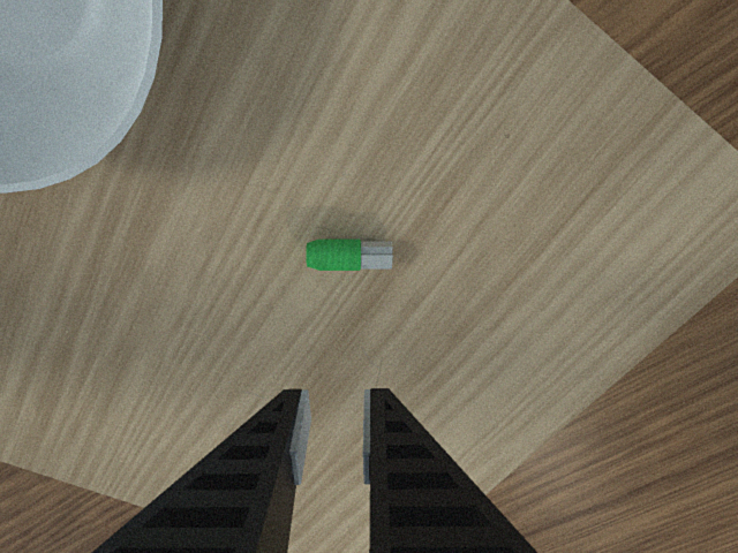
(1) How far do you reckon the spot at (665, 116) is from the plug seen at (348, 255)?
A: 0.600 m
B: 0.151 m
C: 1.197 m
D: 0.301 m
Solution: B: 0.151 m
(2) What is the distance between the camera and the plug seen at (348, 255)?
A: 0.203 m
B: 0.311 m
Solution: A: 0.203 m
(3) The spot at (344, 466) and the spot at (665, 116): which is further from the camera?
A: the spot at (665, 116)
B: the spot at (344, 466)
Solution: B: the spot at (344, 466)
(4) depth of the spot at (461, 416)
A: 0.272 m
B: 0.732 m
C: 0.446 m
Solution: A: 0.272 m
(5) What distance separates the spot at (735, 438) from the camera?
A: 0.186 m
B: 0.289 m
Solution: B: 0.289 m
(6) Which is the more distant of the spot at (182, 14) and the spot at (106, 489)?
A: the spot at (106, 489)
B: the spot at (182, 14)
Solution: A: the spot at (106, 489)
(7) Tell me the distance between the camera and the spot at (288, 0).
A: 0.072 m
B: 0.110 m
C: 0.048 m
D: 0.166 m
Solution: D: 0.166 m
